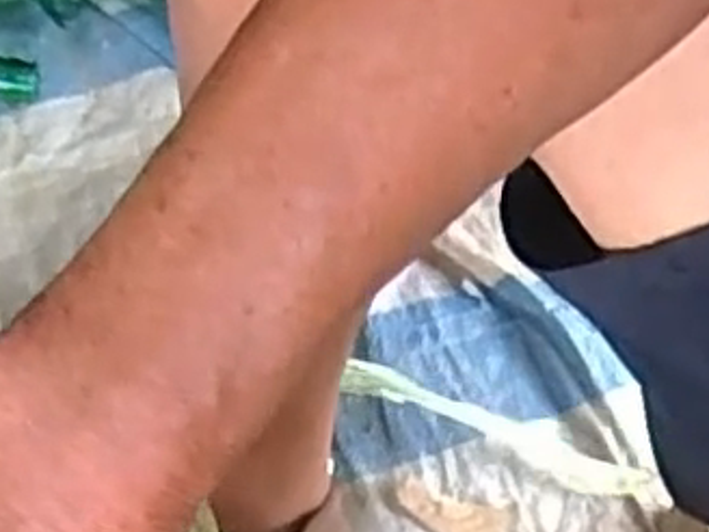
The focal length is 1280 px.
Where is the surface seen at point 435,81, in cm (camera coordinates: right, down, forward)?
(1.5, -3.6, 26.1)

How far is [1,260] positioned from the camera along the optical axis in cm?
78.1

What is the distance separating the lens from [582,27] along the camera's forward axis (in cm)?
25.9

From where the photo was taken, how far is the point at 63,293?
29.1cm

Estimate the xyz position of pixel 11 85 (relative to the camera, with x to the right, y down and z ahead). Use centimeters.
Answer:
(-21.7, -11.4, 80.7)

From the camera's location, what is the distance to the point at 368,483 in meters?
0.721

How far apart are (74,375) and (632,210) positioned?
17.4cm

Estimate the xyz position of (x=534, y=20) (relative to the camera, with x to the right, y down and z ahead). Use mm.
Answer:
(34, -46, 256)

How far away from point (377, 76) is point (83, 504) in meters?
0.118

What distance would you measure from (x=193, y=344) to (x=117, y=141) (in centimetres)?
58.4

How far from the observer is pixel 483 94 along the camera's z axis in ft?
0.861

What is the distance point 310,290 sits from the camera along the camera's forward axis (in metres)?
0.276

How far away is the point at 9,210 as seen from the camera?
0.798 m

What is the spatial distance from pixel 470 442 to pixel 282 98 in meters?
0.496

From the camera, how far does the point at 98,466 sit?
28.5cm

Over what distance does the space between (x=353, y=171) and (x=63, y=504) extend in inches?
4.05

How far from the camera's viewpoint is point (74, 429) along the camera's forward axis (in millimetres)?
284
